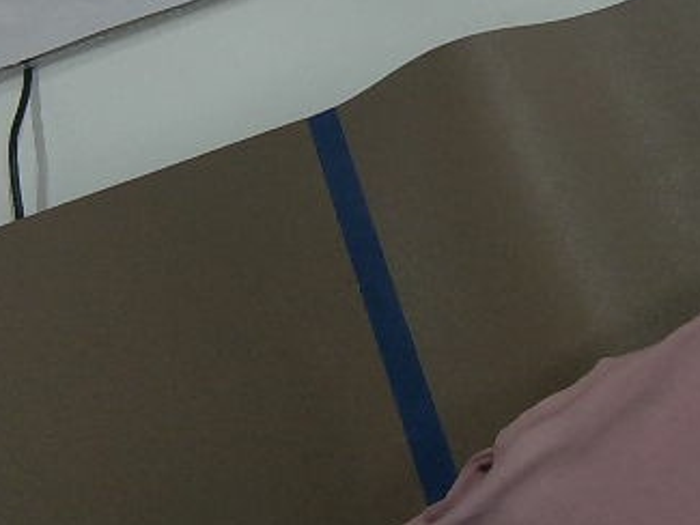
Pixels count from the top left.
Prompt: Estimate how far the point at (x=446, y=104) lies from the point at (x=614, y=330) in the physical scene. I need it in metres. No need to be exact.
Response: 0.09 metres

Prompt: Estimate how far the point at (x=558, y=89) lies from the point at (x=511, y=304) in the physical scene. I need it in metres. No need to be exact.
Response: 0.07 metres

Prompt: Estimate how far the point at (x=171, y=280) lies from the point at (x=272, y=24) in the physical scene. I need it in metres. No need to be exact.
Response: 0.21 metres

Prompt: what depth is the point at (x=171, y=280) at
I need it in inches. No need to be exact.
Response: 12 inches

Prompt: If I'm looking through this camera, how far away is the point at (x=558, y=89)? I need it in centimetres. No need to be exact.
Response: 31 centimetres

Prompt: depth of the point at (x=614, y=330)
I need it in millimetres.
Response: 277 millimetres

